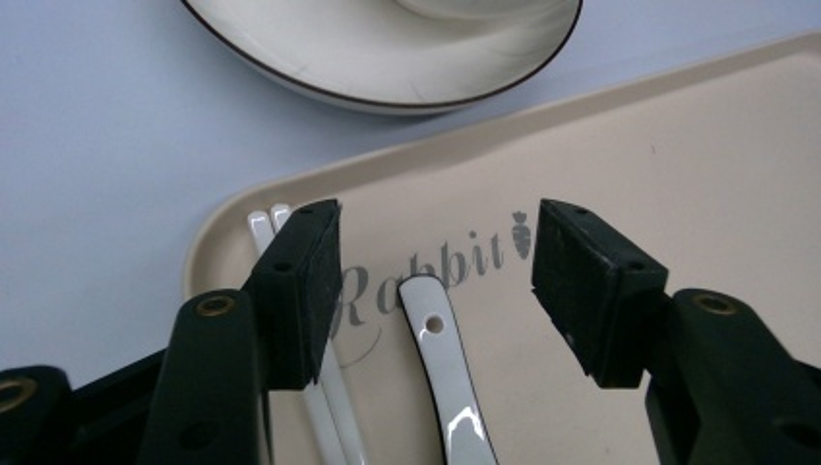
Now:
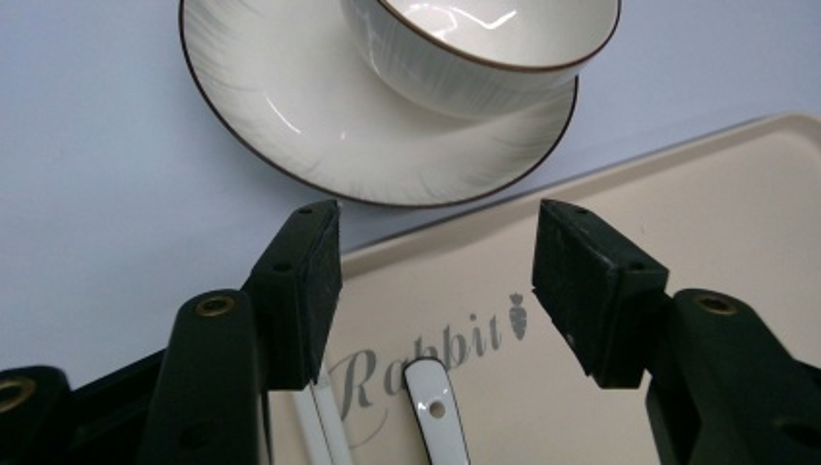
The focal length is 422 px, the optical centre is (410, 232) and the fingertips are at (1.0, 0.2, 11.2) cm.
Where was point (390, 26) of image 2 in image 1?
out of view
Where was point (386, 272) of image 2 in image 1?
[377, 186]
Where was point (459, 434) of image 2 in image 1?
[460, 353]
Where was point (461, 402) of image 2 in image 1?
[462, 320]
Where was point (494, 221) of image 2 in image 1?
[492, 137]
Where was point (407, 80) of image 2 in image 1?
out of view
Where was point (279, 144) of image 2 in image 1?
[262, 47]
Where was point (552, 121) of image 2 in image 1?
[557, 26]
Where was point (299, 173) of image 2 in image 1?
[285, 73]
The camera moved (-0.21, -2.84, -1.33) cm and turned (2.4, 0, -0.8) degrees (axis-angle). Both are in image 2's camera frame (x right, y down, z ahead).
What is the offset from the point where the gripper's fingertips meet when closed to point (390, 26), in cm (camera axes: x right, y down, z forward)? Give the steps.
Same point in image 1: out of view, so can't triangulate
Depth by eye ≈ 14.2 cm
Right of the camera = (x − centre x) × depth ÷ focal length = (390 − 410) × 14.2 ÷ 422 = -0.7 cm
Down from the camera = (y − centre y) × depth ÷ focal length = (26 − 232) × 14.2 ÷ 422 = -6.9 cm
From the fingertips = (right, down, depth) − fingertips = (-0.7, -6.9, 14.2) − (1.0, 0.2, 11.2) = (-1.7, -7.1, 3.0) cm
If I closed now, would that point be between the fingertips? no
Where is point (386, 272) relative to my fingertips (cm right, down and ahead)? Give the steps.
Same point in image 1: (377, 186)
Lens distortion: small
With the camera's turn undone = (377, 186) rotated by (-2.4, 0, 0.8) degrees = (378, 203)
Parallax in y = 203 − 272 = -69 px
Pixels from centre = 203 − 232 = -29 px
Depth = (focal length × move down − pixels from centre × move ahead) ÷ parallax = (422 × (-2.84) − (-29) × (-1.33)) ÷ (-69) = (-1198.48 − 38.57) ÷ (-69) = -1237.05 ÷ (-69) = 17.9 cm
Right of the camera = (x − centre x) × depth ÷ focal length = (386 − 410) × 17.9 ÷ 422 = -1.0 cm
Down from the camera = (y − centre y) × depth ÷ focal length = (272 − 232) × 17.9 ÷ 422 = 1.7 cm
From the fingertips = (right, down, depth) − fingertips = (-1.0, 1.7, 17.9) − (1.0, 0.2, 11.2) = (-2.0, 1.5, 6.7) cm
If I closed now, would that point be between the fingertips? no
